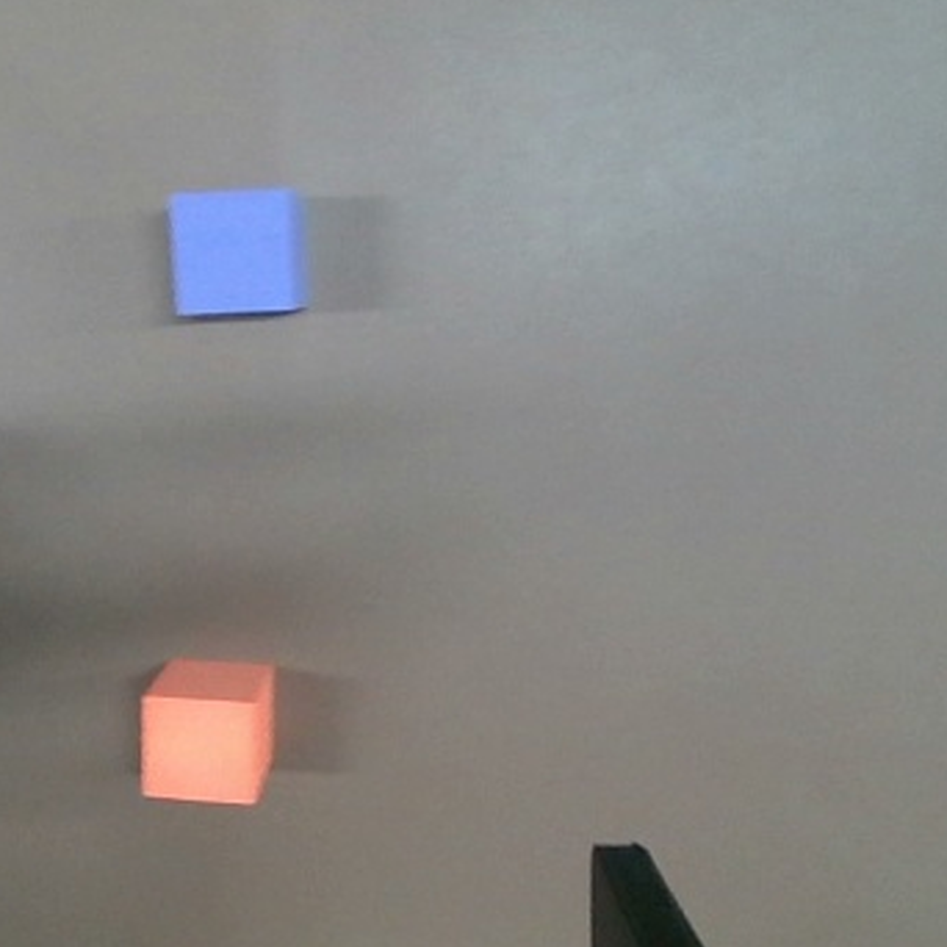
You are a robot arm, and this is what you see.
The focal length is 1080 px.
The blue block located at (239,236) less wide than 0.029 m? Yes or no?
No.
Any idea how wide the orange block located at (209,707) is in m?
0.07
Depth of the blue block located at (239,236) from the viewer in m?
0.53
